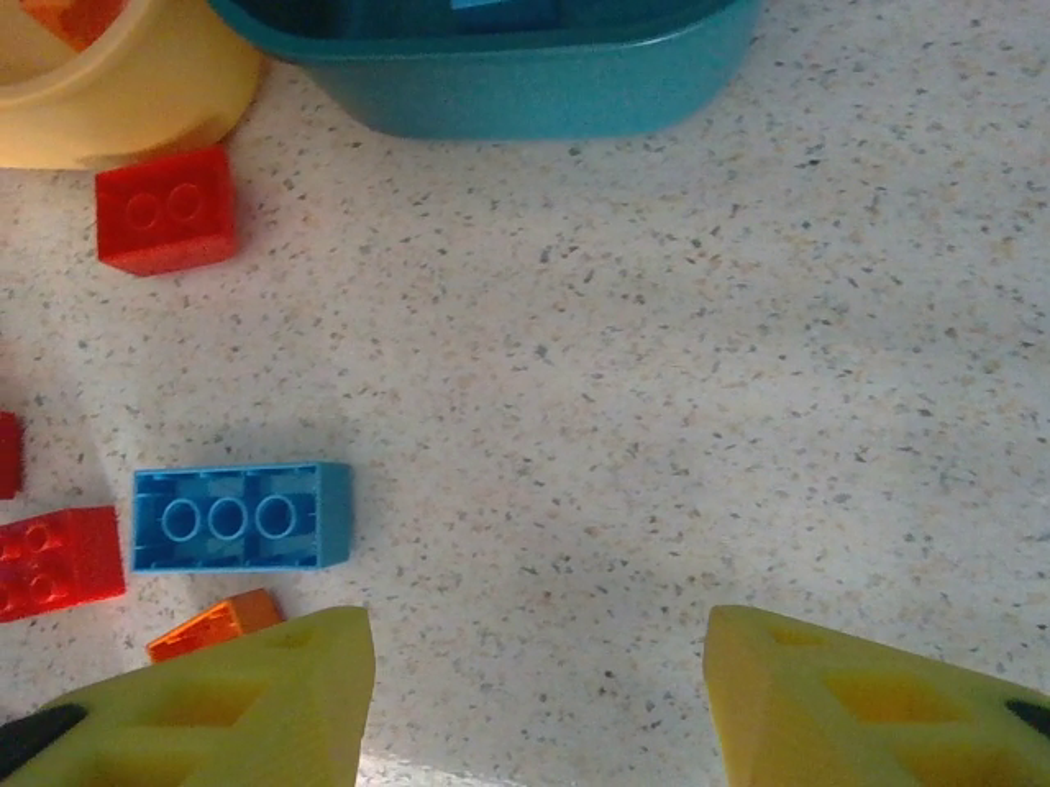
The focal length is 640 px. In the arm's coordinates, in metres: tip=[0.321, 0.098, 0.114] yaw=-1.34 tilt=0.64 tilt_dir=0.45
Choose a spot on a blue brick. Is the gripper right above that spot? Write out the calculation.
Blue brick: pixel (241, 515)
Going straight down, the gripper lands at: (591, 567)
Gap right in the image ≈ -0.105 m
Gap up in the image ≈ 0.016 m
Image right, in the arm's axes = (cos(yaw), sin(yaw)) = (cos(-1.34), sin(-1.34)) = (0.229, -0.973)
Image up, in the arm's axes = (-sin(yaw), cos(yaw)) = (0.973, 0.229)
Move = gap right × image right + gap up × image up = -0.105 × (0.229, -0.973) + 0.016 × (0.973, 0.229) = (-0.008, 0.106) m
Target = tip + move = (0.321, 0.098) + (-0.008, 0.106) = (0.313, 0.204) m
Distance to move = √((-0.008)² + 0.106²) = 0.106 m
Lined up (within 0.02 m)? 0.106 ≥ 0.02, so no
